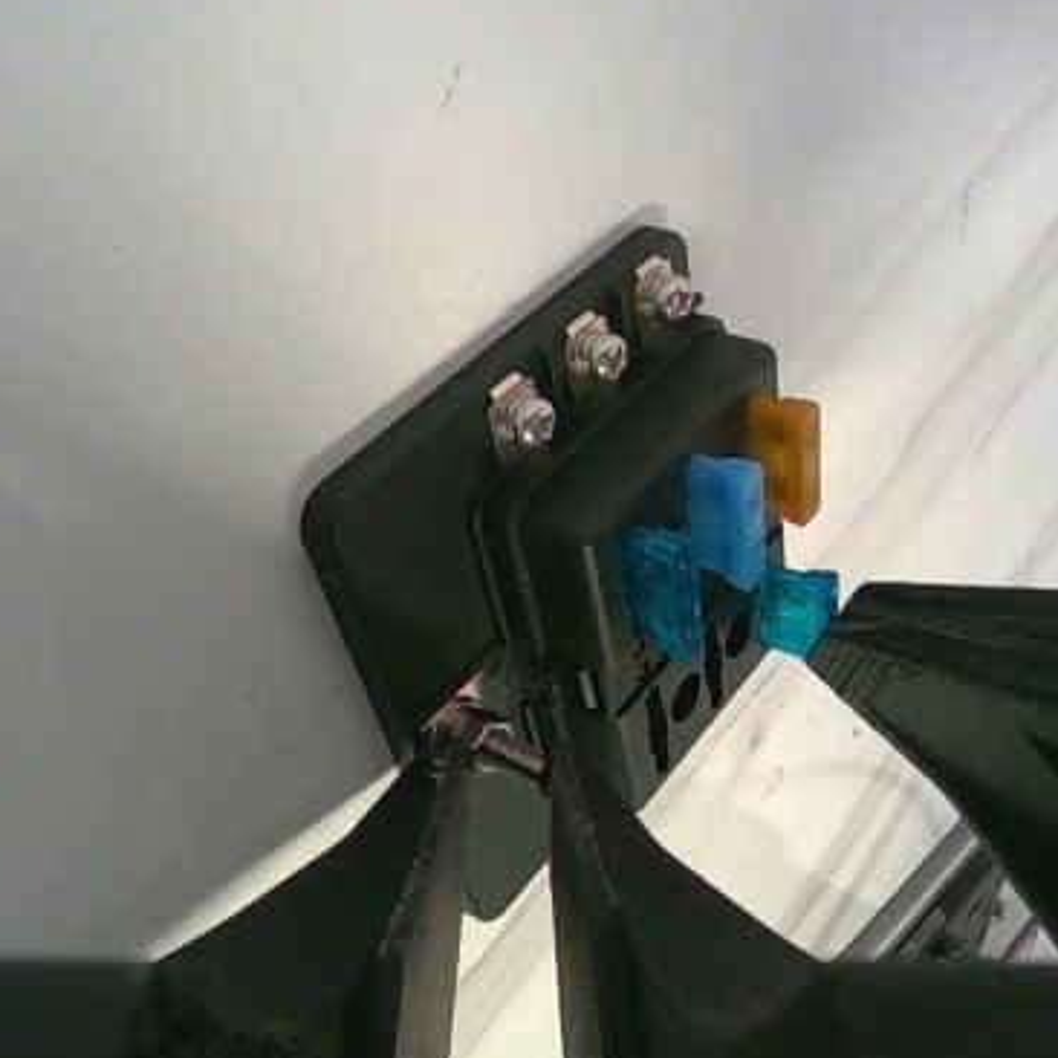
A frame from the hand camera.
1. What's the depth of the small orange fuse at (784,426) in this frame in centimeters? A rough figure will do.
approximately 15 cm
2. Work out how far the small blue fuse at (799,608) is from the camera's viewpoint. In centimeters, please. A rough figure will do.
approximately 18 cm
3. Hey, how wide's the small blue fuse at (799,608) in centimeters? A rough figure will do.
approximately 1 cm
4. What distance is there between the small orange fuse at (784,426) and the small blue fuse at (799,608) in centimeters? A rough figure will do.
approximately 3 cm
